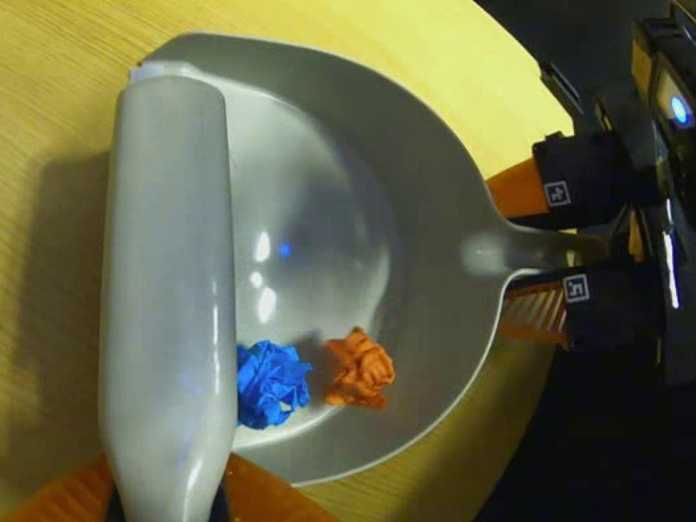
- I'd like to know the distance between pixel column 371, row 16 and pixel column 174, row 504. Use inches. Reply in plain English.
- approx 13.3 inches
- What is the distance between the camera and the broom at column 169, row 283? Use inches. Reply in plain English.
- About 4.0 inches.
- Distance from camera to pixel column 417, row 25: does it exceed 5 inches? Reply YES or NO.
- YES
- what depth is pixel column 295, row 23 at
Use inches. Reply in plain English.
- The camera is 9.5 inches from pixel column 295, row 23.
